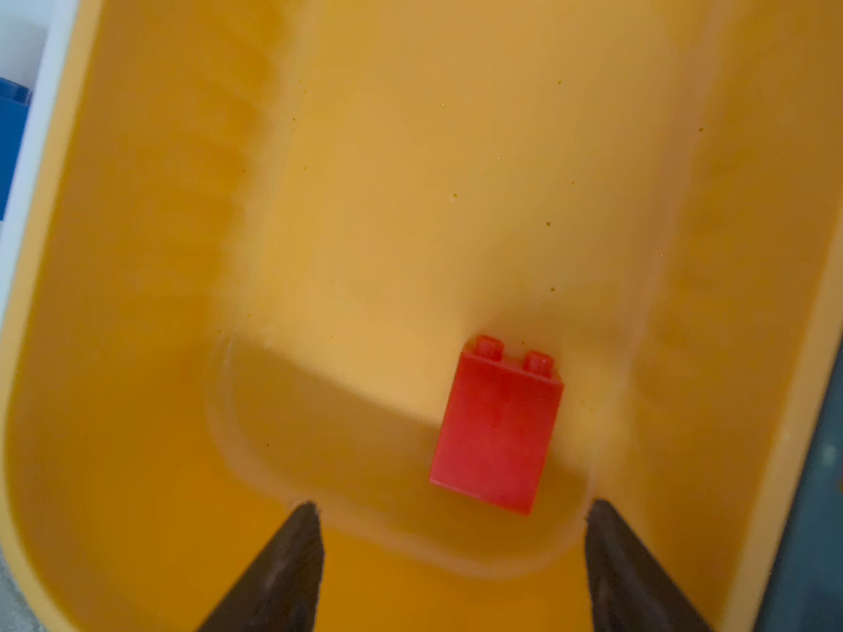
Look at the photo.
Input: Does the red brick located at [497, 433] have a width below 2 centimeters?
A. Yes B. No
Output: B
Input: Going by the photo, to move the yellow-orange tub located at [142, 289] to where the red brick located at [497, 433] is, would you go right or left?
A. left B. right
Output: B
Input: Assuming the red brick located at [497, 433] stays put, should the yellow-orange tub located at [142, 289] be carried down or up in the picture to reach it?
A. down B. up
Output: A
